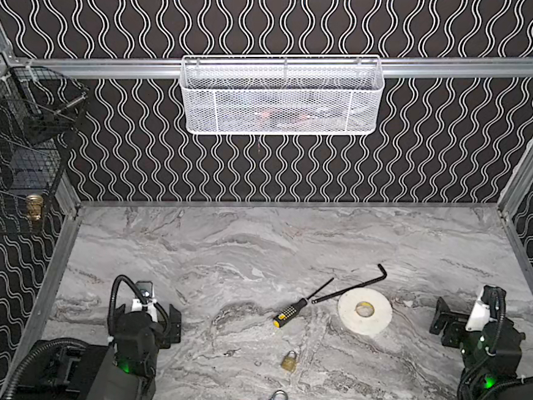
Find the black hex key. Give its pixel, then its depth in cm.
(380, 267), 109.6 cm
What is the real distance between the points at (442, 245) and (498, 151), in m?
0.269
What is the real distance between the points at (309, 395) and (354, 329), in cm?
17.8
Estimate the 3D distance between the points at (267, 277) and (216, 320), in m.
0.162
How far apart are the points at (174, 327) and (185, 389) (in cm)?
12.6
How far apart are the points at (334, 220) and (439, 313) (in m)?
0.419
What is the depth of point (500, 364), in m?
0.704
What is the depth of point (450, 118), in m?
1.062
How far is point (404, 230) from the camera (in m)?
1.171
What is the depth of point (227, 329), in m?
0.992
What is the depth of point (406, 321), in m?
1.005
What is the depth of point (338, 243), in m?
1.151
